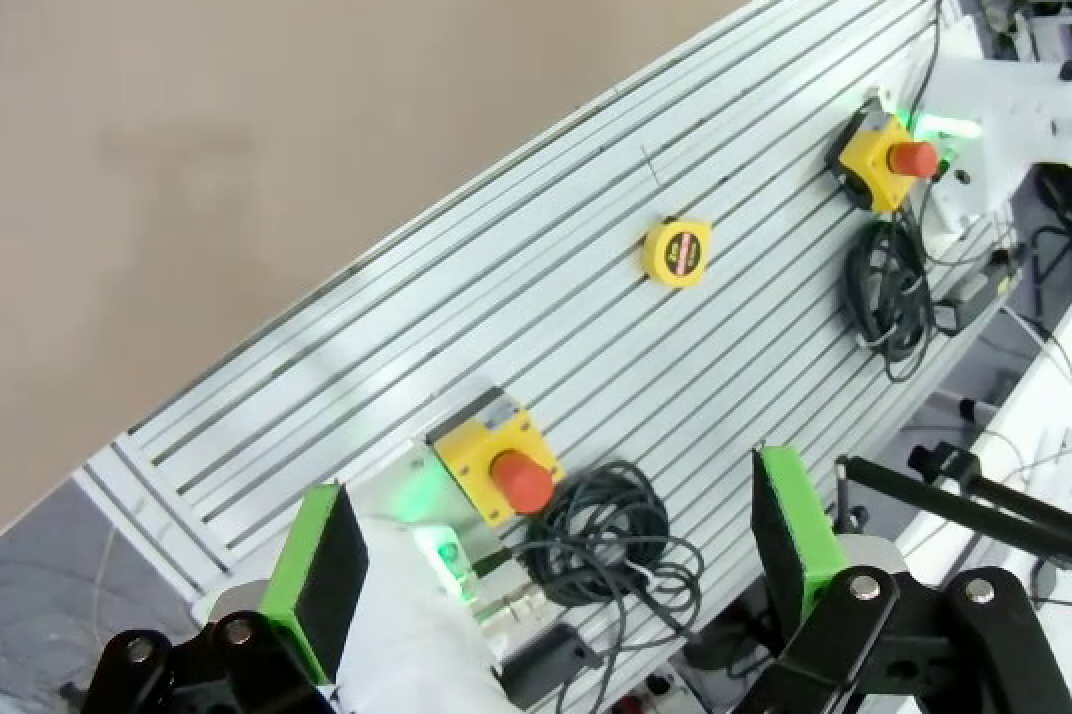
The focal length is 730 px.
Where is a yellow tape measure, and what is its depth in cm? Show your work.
Pixel: (677, 253)
Opposite edges: (677, 219), (677, 289)
Span in the image = 289 - 219 = 70 px
True span ≈ 6.1 cm
Distance from the camera = focal length * true span / span in the image = 730 * 6.1 / 70 = 63.6 cm
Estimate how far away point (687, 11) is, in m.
0.448
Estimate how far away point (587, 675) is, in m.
0.660
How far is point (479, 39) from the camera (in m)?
0.390
